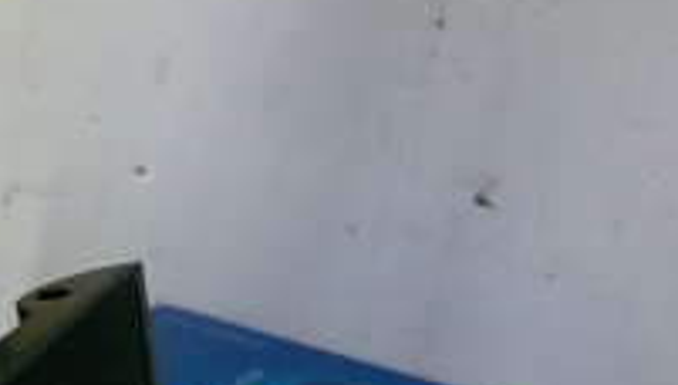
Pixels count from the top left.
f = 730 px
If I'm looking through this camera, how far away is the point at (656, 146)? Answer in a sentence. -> The point at (656, 146) has a depth from the camera of 11.4 in.
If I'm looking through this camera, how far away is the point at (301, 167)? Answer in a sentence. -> The point at (301, 167) has a depth from the camera of 12.9 in.
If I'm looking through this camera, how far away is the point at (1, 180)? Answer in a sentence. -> The point at (1, 180) has a depth from the camera of 14.4 in.
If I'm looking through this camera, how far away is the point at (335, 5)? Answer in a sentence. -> The point at (335, 5) has a depth from the camera of 12.8 in.
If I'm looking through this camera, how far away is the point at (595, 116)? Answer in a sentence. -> The point at (595, 116) has a depth from the camera of 11.6 in.
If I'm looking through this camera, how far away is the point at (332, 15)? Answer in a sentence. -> The point at (332, 15) has a depth from the camera of 12.8 in.
